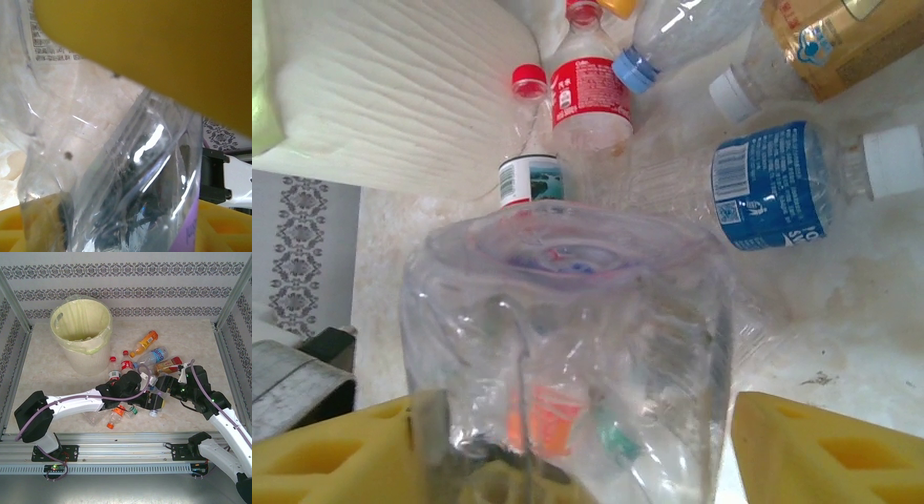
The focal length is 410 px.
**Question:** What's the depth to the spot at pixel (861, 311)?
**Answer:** Roughly 0.221 metres.

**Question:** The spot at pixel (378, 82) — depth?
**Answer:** Roughly 0.309 metres.

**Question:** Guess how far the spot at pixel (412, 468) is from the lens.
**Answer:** Roughly 0.076 metres.

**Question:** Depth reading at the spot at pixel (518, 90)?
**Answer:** Roughly 0.382 metres.

